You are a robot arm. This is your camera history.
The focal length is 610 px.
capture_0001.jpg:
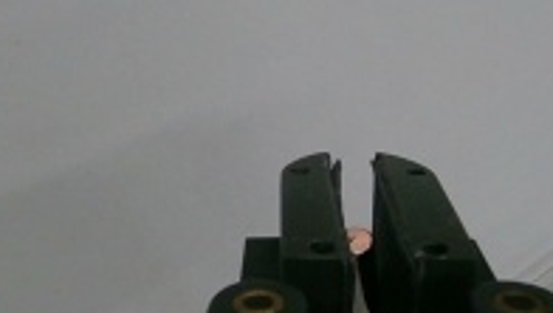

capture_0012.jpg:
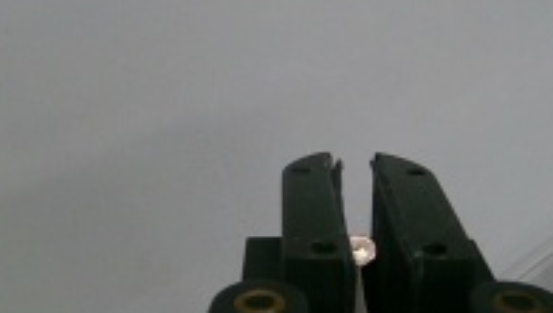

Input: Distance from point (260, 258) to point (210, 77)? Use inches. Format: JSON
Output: {"result_in": 3.5}
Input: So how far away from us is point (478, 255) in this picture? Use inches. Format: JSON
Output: {"result_in": 3.1}
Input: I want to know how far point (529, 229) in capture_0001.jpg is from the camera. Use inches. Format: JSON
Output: {"result_in": 6.6}
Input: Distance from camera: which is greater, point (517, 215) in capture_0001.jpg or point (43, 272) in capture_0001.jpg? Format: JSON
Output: {"result": "point (517, 215) in capture_0001.jpg"}
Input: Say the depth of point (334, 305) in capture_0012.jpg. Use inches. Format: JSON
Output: {"result_in": 3.1}
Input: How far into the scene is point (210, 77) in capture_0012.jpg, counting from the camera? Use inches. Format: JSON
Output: {"result_in": 6.8}
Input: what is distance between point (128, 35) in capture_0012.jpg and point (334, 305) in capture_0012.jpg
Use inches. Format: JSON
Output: {"result_in": 4.7}
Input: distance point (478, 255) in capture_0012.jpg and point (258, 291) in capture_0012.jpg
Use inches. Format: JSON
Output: {"result_in": 1.1}
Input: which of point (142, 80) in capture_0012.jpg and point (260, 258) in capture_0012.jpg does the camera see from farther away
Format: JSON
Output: {"result": "point (142, 80) in capture_0012.jpg"}
